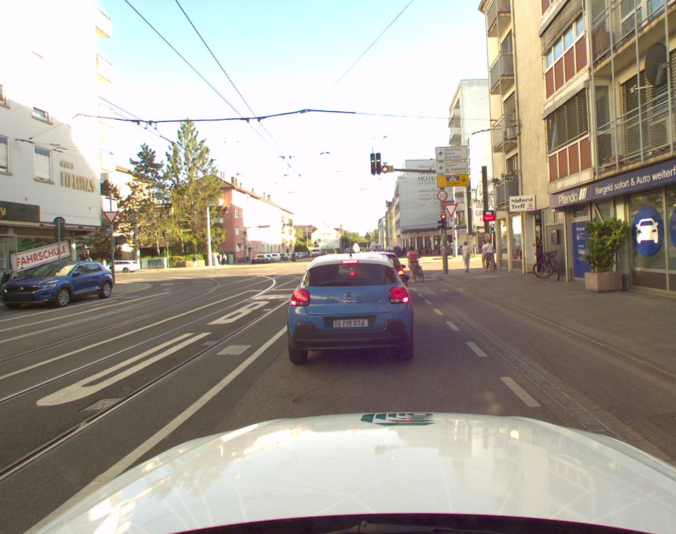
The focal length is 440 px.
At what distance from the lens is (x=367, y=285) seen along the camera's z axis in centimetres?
578

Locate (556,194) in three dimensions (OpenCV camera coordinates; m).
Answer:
(7.18, -2.34, 13.44)

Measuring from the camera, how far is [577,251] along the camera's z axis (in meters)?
13.4

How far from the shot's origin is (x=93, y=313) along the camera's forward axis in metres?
13.5

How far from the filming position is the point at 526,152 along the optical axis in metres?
17.3

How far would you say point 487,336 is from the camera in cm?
735

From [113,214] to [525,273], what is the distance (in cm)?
2194

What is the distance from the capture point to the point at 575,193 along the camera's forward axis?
39.7 ft

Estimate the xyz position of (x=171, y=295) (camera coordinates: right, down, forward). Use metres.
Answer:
(-6.08, 1.03, 17.56)

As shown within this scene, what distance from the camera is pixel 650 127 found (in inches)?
331

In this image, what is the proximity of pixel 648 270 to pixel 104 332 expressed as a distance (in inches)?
481

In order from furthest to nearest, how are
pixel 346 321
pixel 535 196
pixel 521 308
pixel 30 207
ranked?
pixel 30 207 > pixel 535 196 > pixel 521 308 > pixel 346 321

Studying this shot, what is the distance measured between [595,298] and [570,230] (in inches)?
198

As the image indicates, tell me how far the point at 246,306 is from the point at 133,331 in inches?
138

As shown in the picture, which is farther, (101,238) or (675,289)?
(101,238)

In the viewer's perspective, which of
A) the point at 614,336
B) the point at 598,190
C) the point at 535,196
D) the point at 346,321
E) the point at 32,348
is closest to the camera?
the point at 346,321

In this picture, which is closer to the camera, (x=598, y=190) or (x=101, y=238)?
(x=598, y=190)

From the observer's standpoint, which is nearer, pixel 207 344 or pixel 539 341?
pixel 539 341

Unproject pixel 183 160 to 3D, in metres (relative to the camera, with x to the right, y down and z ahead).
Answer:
(-20.93, -14.90, 64.10)

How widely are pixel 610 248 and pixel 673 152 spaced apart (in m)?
3.29

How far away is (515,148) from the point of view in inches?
730

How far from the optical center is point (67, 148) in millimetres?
23408

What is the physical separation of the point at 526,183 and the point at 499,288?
6.45 m
